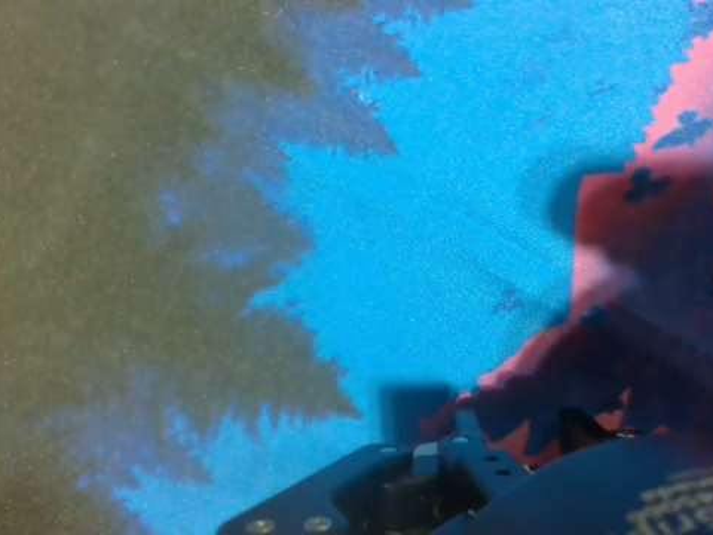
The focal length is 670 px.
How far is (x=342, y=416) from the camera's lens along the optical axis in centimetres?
22.9

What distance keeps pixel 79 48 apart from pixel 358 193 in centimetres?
10.0

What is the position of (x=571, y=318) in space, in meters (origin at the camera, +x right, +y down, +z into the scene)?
(0.069, 0.017, 0.213)

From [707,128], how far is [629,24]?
3.9cm

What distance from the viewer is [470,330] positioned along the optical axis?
0.218 metres

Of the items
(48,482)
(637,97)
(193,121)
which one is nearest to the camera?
(637,97)

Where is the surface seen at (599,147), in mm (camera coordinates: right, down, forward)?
(75, -37, 203)

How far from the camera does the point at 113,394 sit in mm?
239

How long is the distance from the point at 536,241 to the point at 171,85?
12.6 cm

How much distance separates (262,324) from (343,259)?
0.036m

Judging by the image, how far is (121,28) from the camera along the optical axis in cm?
21.9

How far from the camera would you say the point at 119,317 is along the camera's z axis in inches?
9.23

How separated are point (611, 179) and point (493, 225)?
0.039 meters

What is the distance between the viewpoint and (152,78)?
0.722 ft

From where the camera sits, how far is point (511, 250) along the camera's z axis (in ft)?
0.695

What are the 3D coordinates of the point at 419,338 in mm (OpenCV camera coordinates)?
(21, 23, 221)

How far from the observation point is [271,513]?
0.109m

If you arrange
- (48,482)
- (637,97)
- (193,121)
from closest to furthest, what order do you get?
(637,97), (193,121), (48,482)

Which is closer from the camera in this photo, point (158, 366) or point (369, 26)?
point (369, 26)

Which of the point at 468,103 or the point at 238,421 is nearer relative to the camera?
the point at 468,103

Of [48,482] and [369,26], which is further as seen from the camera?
[48,482]

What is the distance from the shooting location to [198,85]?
218 mm

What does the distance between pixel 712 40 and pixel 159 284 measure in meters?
0.190
